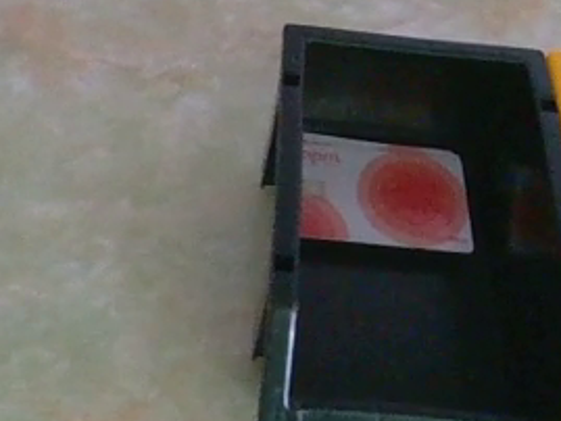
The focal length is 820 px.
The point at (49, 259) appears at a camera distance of 15 in.
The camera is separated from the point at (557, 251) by 13 in.
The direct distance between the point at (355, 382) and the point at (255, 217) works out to 4 in.
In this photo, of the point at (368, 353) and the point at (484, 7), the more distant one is the point at (484, 7).
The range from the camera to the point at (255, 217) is 16 in.
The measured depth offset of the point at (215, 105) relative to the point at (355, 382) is 3 in.
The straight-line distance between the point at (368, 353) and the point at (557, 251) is 4 in.
